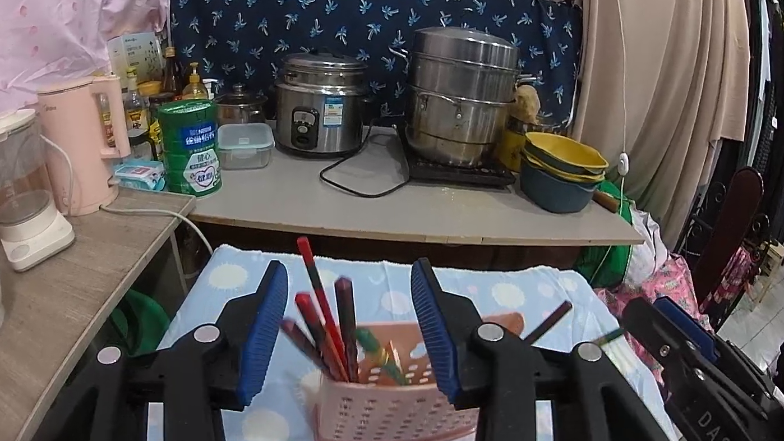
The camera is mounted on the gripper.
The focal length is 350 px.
How much is the width of the rice cooker?
Answer:
About 22.8 cm.
So which is further, the rice cooker or the pink kettle?
Answer:
The rice cooker.
How far would I have to move to get from the rice cooker at (323, 90) to the pink kettle at (80, 115) in a straight line?
Answer:
About 55.3 cm.
